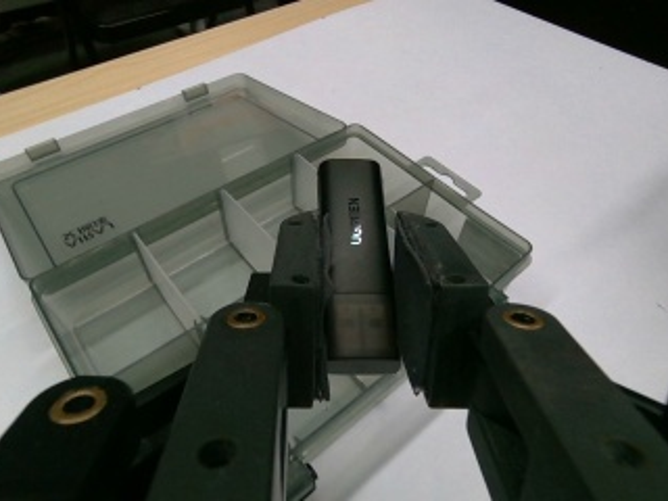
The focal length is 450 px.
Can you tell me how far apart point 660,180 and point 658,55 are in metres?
0.312

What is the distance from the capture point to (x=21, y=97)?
1.227 feet

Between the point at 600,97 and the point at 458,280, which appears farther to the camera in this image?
the point at 600,97

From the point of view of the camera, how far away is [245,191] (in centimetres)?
25.4

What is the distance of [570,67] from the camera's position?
42.2cm

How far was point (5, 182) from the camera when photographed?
27.9 cm

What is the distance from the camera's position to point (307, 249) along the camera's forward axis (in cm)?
9.0

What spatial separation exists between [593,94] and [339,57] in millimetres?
224

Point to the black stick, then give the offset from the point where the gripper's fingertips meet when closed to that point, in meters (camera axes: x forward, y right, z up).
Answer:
(355, 259), offset (-0.014, -0.004, 0.000)

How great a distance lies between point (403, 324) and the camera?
0.091 meters

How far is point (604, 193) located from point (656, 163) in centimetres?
6.4

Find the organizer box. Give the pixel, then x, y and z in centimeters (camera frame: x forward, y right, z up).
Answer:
(145, 197), at (27.8, -11.7, 3.3)

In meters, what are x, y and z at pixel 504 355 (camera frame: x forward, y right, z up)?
(0.066, 0.025, -0.015)

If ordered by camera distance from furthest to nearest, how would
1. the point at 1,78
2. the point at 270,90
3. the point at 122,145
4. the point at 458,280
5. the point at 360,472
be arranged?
the point at 1,78 > the point at 270,90 > the point at 122,145 > the point at 360,472 > the point at 458,280

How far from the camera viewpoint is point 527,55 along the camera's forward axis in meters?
0.431

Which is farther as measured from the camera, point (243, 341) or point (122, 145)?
point (122, 145)

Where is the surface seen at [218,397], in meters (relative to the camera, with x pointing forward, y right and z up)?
(0.056, -0.015, -0.018)

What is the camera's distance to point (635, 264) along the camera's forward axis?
0.890 ft

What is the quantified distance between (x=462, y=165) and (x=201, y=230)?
7.30 inches
